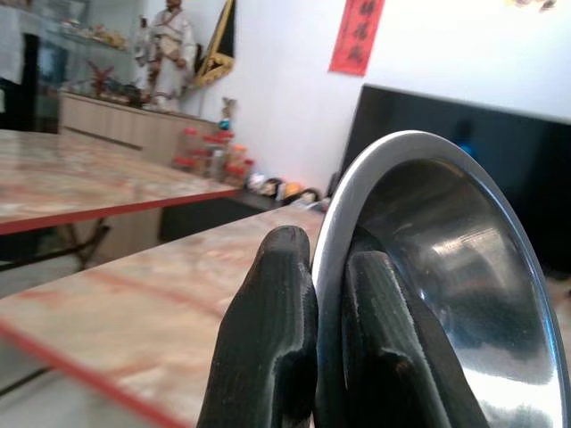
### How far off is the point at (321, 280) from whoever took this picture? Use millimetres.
77 millimetres

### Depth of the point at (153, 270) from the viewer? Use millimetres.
471 millimetres

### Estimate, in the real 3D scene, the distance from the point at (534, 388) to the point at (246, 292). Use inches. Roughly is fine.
6 inches

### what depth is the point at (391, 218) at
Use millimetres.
145 millimetres

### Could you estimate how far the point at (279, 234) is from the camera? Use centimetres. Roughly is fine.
8 centimetres

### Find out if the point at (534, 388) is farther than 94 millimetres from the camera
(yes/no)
yes

